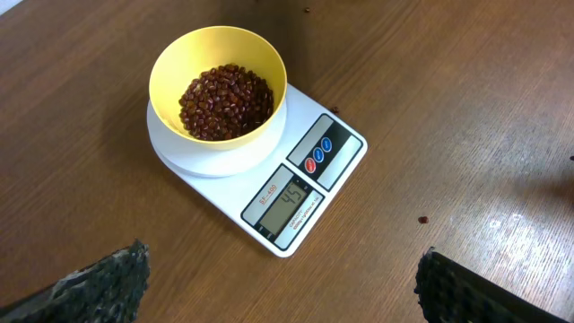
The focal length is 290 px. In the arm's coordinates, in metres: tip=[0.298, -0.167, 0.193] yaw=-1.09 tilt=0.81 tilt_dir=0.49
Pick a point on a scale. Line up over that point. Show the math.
Scale: at (272, 180)
Spot straight below the gripper: (288, 267)
Offset right in the image ≈ -0.016 m
Offset up in the image ≈ 0.082 m
Image right, in the arm's axes = (cos(yaw), sin(yaw)) = (cos(-1.09), sin(-1.09)) = (0.462, -0.887)
Image up, in the arm's axes = (-sin(yaw), cos(yaw)) = (0.887, 0.462)
Move = offset right × image right + offset up × image up = -0.016 × (0.462, -0.887) + 0.082 × (0.887, 0.462) = (0.065, 0.052) m
Target = tip + move = (0.298, -0.167) + (0.065, 0.052) = (0.363, -0.115) m
Length of the move = √(0.065² + 0.052²) = 0.083 m
Lined up before the move (within 0.02 m)? 0.083 ≥ 0.02, so no
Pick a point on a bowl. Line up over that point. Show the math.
Bowl: at (213, 46)
Spot straight below the gripper: (288, 267)
Offset right in the image ≈ -0.075 m
Offset up in the image ≈ 0.205 m
Image right, in the arm's axes = (cos(yaw), sin(yaw)) = (cos(-1.09), sin(-1.09)) = (0.462, -0.887)
Image up, in the arm's axes = (-sin(yaw), cos(yaw)) = (0.887, 0.462)
Move = offset right × image right + offset up × image up = -0.075 × (0.462, -0.887) + 0.205 × (0.887, 0.462) = (0.147, 0.161) m
Target = tip + move = (0.298, -0.167) + (0.147, 0.161) = (0.445, -0.006) m
Length of the move = √(0.147² + 0.161²) = 0.218 m
Lined up before the move (within 0.02 m)? 0.218 ≥ 0.02, so no
